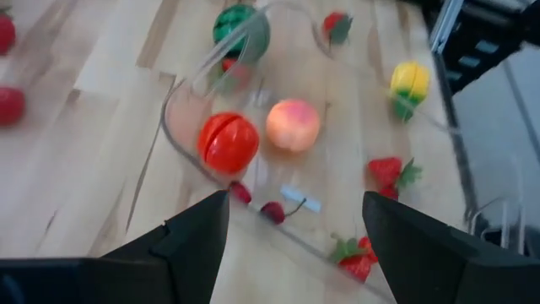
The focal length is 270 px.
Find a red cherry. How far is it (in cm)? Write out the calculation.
Position in the image: (272, 211)
Edges: (266, 203), (283, 221)
Size in pixels = √((283 − 266)² + (221 − 203)²) = 25 px
Actual size ≈ 2.2 cm
Distance = focal length × actual size ÷ size in pixels = 270 × 2.2 ÷ 25 = 23.8 cm
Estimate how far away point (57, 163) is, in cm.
23.1
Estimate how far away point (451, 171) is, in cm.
34.6
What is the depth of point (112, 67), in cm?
28.1
